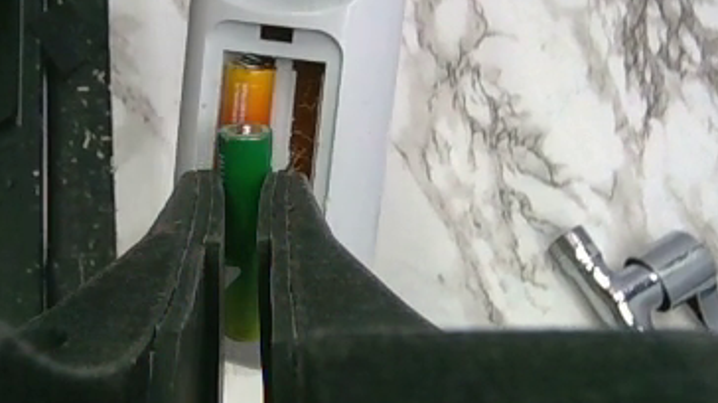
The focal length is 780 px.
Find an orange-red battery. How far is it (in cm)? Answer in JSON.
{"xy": [247, 89], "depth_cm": 15.1}
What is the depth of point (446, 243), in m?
0.374
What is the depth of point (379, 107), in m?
0.151
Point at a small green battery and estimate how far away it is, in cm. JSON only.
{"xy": [243, 143], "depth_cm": 13.6}
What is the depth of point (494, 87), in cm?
42.2
